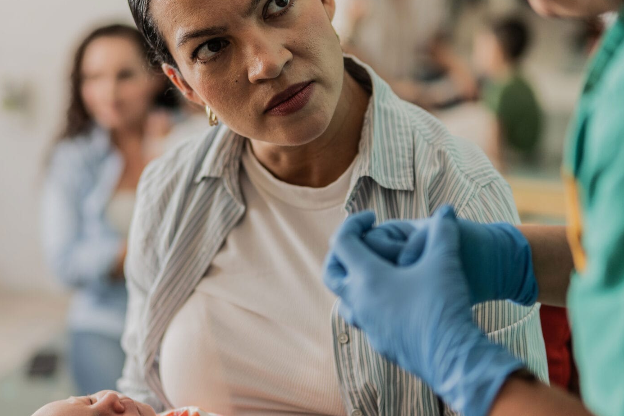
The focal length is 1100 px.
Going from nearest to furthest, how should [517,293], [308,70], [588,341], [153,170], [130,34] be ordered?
[588,341] → [517,293] → [308,70] → [153,170] → [130,34]

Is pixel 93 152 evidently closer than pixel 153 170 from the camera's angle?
No

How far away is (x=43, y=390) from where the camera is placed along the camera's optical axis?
3163mm

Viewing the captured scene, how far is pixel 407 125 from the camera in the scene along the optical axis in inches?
58.8

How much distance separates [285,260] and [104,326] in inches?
54.6

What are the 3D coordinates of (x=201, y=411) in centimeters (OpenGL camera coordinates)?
(-15, -27, -145)

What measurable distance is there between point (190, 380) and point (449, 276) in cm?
64

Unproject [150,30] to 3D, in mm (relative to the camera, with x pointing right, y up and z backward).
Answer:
(-216, 237, -1467)

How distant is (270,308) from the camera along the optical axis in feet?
4.95

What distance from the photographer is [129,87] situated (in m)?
2.85

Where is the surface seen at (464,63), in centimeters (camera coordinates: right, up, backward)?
(50, 48, -364)

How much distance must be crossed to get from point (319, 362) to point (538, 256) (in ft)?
1.37

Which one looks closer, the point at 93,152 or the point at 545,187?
the point at 93,152

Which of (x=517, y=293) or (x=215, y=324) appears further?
(x=215, y=324)

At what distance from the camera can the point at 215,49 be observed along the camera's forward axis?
140cm

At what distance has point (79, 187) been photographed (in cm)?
289

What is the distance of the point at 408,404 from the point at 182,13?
1.88 ft

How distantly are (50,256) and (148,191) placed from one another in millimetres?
1338

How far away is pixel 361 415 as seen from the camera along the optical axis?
1425 millimetres

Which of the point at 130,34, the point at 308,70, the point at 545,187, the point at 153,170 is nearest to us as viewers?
the point at 308,70

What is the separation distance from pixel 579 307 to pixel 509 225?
318mm

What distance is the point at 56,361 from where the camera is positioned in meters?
3.33

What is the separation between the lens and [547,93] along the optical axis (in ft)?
12.0
